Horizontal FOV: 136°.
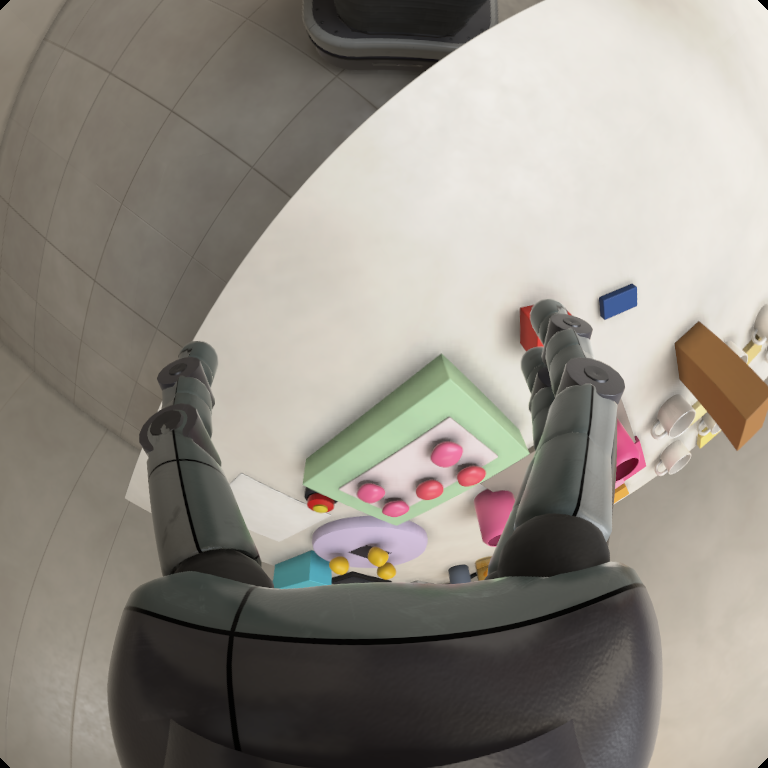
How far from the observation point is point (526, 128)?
256 millimetres

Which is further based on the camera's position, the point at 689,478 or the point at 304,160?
the point at 689,478

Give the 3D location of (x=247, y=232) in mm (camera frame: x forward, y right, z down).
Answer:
(957, -468, -520)

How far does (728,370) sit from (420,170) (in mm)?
593

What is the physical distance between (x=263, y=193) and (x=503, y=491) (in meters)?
1.108

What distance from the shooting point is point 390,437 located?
0.462 metres

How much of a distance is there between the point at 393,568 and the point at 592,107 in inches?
41.08

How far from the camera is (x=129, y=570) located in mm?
1173

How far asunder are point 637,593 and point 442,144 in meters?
0.377

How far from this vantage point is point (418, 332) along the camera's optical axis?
0.424 meters

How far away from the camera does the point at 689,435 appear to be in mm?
651

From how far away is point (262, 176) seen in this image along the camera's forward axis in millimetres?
842

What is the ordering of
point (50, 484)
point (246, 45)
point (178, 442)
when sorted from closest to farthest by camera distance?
point (178, 442) → point (246, 45) → point (50, 484)

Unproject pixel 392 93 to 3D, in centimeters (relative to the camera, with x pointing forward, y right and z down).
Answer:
(69.8, 2.6, -87.7)

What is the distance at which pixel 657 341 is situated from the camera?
17.38 inches

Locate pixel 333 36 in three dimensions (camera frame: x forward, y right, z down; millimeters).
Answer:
(425, -116, -800)

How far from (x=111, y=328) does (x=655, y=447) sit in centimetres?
212.3

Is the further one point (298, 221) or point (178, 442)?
point (298, 221)

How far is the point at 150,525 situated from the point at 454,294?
204.9 cm

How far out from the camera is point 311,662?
0.022 m

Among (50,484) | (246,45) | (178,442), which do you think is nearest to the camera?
(178,442)

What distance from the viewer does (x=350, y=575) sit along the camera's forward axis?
0.994m

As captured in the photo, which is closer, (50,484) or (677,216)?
(677,216)
